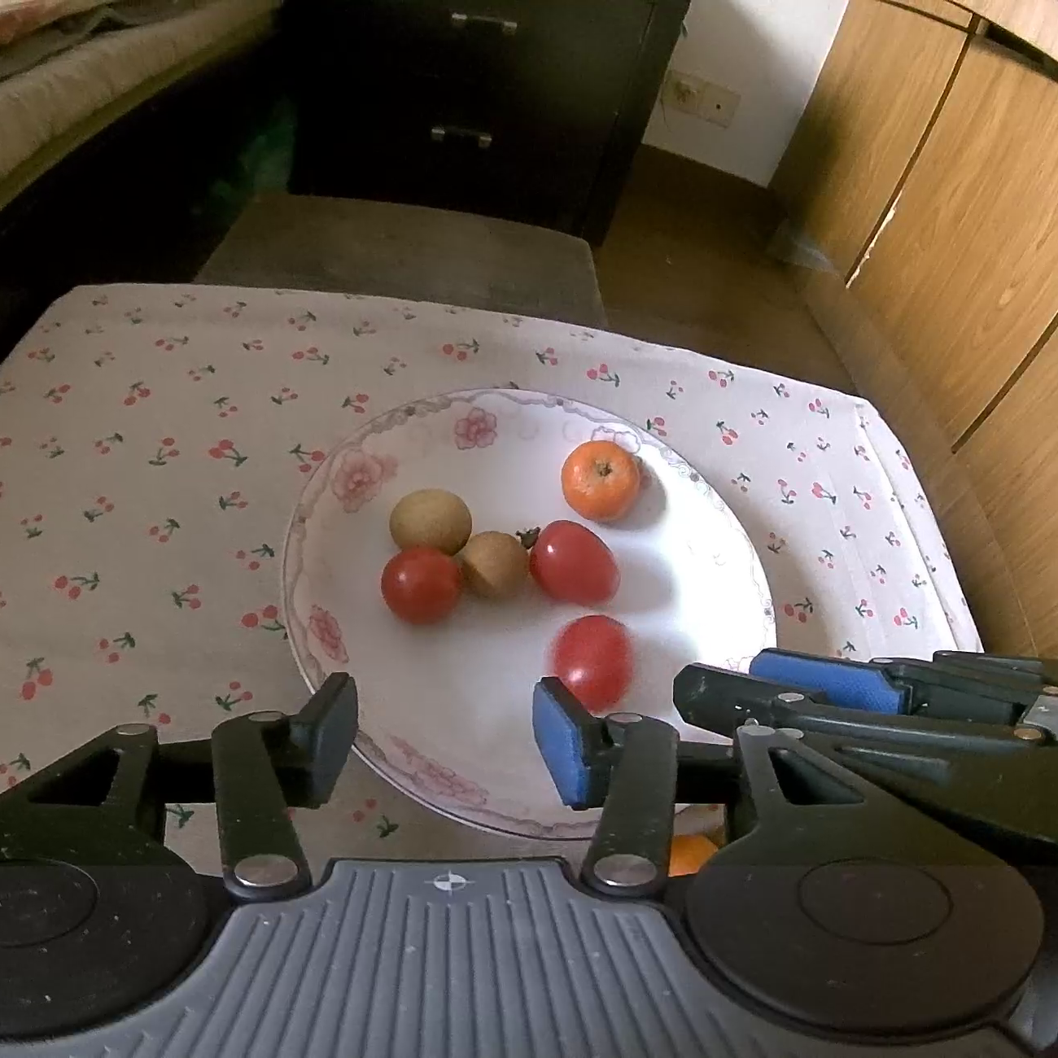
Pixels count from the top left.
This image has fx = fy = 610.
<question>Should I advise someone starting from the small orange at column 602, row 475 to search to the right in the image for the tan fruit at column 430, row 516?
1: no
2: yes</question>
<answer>1</answer>
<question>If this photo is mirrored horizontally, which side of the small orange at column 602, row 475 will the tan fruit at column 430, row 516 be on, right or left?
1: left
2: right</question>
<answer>2</answer>
